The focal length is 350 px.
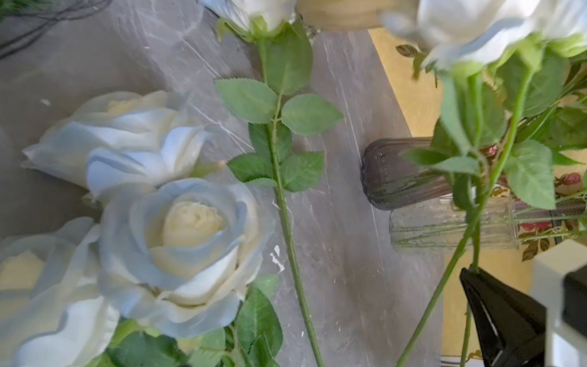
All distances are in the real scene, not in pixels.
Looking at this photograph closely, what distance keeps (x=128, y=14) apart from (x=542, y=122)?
0.404 m

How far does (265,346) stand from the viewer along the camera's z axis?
0.254m

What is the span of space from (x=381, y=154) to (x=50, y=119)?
379 millimetres

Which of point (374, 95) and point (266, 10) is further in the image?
point (374, 95)

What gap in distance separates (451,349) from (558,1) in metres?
0.841

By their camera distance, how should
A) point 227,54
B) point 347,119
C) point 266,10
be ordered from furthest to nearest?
1. point 347,119
2. point 227,54
3. point 266,10

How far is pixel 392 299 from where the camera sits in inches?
21.38

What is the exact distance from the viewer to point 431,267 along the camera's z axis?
0.745m

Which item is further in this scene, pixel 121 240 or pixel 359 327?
pixel 359 327

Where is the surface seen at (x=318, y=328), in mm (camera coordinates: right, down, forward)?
(30, 146, 373)

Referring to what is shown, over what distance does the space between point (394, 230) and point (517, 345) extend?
0.357 metres

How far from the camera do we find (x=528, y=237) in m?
0.809

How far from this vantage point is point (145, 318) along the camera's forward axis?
160 mm

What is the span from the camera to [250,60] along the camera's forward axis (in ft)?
1.134

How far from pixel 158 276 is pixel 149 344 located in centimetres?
7.3

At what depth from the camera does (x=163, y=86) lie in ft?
0.870

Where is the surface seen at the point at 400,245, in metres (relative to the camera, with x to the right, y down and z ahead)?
(0.184, 0.098, 0.562)

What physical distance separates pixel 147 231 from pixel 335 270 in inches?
11.05

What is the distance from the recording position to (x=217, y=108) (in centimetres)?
30.5

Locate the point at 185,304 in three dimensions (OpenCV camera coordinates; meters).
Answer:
(-0.045, 0.050, 0.164)

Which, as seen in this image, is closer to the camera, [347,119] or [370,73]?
[347,119]

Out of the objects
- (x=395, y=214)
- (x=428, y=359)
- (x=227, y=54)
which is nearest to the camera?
(x=227, y=54)

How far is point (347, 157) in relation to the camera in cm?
47.9
